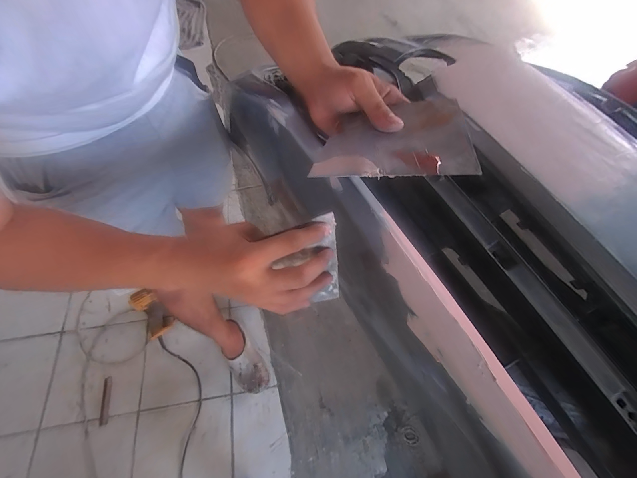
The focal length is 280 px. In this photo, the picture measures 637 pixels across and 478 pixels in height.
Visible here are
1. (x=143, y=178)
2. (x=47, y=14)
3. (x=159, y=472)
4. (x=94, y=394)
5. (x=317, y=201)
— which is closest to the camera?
(x=47, y=14)

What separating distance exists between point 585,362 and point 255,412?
0.982 meters

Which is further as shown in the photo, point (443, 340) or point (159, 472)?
point (159, 472)

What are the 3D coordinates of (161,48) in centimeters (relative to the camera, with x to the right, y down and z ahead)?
(-18.8, -22.8, 33.5)

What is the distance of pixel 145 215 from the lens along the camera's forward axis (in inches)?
20.14

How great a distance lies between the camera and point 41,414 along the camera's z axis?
954mm

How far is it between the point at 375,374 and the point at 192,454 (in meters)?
0.665

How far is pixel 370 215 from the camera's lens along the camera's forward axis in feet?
0.946

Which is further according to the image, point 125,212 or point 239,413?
point 239,413

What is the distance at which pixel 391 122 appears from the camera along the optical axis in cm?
25.9

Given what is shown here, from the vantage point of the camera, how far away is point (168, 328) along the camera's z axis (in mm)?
1074

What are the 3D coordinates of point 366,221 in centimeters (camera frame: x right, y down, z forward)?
(5.0, -1.8, 29.1)

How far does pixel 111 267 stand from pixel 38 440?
1.139 m

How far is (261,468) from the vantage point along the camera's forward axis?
904 millimetres

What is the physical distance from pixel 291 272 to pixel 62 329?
1313 millimetres

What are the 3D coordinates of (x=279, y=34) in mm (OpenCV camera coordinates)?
(-45, -238, 327)

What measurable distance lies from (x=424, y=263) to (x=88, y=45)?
34.4 centimetres

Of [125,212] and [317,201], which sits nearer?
[317,201]

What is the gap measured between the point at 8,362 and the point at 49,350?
0.137m

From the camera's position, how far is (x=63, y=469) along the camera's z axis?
0.878m

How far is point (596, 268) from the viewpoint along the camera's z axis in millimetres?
291

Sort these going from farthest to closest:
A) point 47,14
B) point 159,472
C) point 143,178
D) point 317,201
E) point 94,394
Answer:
1. point 94,394
2. point 159,472
3. point 143,178
4. point 317,201
5. point 47,14

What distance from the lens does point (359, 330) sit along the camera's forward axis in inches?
44.38
